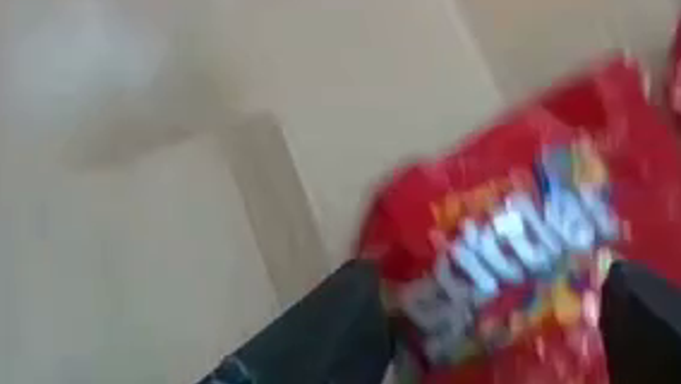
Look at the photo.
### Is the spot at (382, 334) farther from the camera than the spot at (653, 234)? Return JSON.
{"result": false}

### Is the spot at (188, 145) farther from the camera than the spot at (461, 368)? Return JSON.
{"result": true}

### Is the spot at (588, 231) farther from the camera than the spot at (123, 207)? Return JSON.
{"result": false}

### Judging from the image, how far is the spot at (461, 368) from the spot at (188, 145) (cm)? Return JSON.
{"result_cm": 7.0}

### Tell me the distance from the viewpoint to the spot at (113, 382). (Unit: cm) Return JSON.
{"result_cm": 14.3}

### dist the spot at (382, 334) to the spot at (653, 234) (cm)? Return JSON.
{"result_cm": 5.6}

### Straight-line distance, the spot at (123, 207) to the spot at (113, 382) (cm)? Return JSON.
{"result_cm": 3.2}

